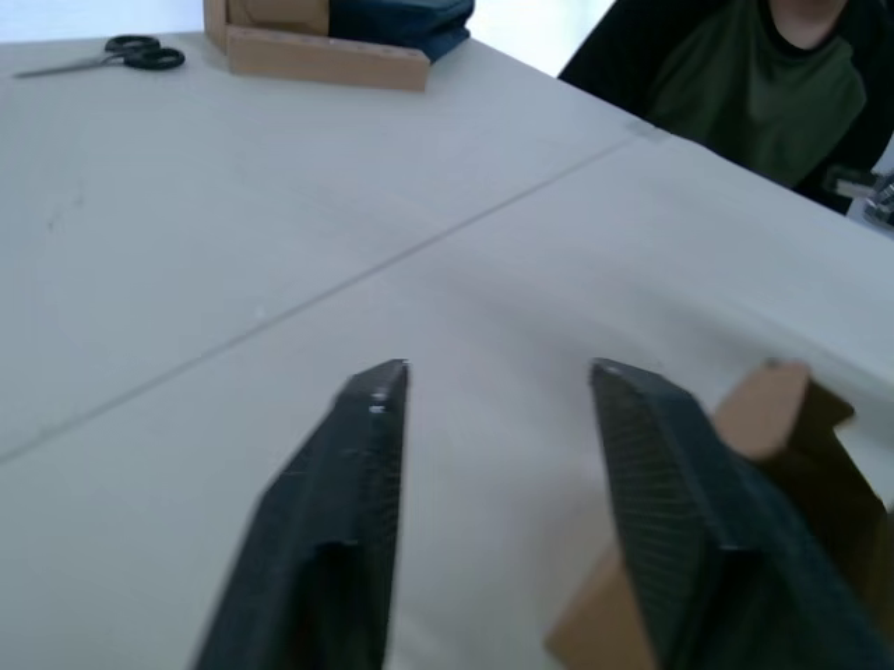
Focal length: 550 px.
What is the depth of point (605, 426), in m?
0.091
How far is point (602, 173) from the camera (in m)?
0.553
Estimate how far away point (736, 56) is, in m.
0.844
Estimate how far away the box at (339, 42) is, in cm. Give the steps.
Actual span ≈ 20.8 cm
Edge pixels: (205, 29), (418, 51)
Span in pixels = √((418 - 205)² + (51 - 29)²) = 214 px
Depth = focal length · actual span / span in pixels = 550 · 20.8 / 214 = 53.5 cm
